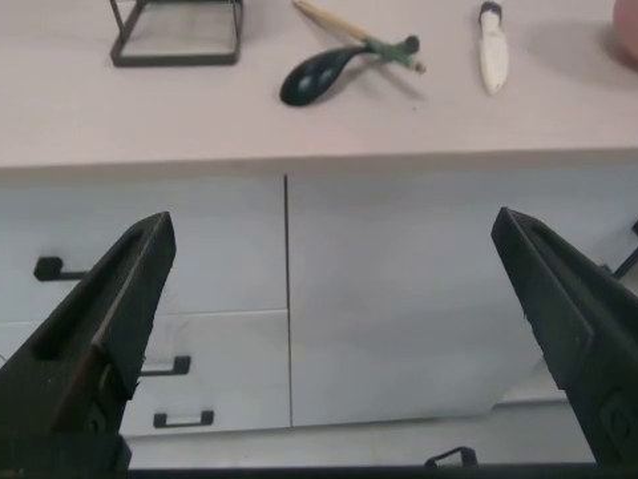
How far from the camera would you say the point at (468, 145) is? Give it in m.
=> It's 0.323 metres away.
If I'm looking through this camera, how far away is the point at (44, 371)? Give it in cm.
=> Roughly 7.2 centimetres.
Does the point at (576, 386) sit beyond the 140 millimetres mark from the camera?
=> no
